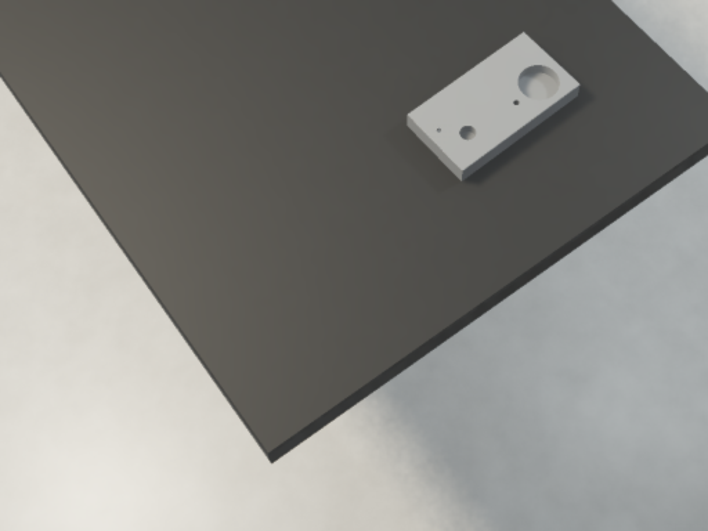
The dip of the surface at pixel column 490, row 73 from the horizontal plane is 0 deg.
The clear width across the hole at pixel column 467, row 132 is 1.6 centimetres.
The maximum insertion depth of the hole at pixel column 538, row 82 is 1.2 centimetres.
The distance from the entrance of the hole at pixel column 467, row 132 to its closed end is 1.0 centimetres.
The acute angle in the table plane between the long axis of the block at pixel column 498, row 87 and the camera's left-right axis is 38 deg.
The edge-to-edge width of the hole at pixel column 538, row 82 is 4.0 centimetres.
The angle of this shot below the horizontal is 65 deg.
